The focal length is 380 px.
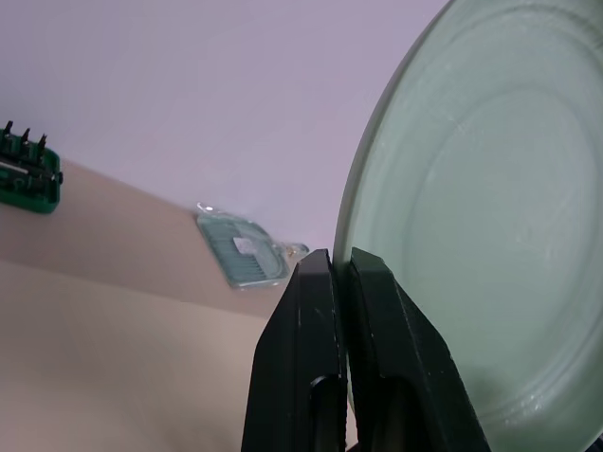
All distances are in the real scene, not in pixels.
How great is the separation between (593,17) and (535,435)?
16.7 cm

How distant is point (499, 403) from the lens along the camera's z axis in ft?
0.512

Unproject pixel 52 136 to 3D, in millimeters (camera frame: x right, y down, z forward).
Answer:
(-284, -102, 421)

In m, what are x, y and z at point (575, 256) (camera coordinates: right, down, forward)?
(0.124, 0.014, 0.167)

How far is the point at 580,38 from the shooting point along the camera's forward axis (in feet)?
0.438

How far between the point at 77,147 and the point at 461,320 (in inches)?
18.16

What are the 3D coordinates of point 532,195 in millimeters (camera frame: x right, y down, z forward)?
(90, -12, 144)

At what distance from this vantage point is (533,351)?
166 millimetres

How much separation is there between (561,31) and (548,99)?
2.3 centimetres

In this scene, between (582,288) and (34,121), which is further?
(34,121)

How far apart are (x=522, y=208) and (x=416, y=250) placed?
0.053 metres

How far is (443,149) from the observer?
4.73 inches

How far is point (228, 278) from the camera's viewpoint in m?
0.490

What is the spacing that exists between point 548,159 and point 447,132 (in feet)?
0.181

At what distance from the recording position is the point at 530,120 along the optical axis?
0.136 metres

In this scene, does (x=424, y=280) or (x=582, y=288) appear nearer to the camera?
(x=424, y=280)

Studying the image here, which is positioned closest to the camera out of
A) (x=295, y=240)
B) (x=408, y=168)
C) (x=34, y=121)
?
(x=408, y=168)

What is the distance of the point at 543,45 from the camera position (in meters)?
0.128

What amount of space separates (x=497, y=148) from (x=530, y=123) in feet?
0.063

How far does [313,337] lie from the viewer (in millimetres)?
64

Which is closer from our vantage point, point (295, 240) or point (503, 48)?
point (503, 48)

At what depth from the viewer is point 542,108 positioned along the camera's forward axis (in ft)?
0.452

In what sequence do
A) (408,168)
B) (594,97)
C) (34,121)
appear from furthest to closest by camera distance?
(34,121) → (594,97) → (408,168)
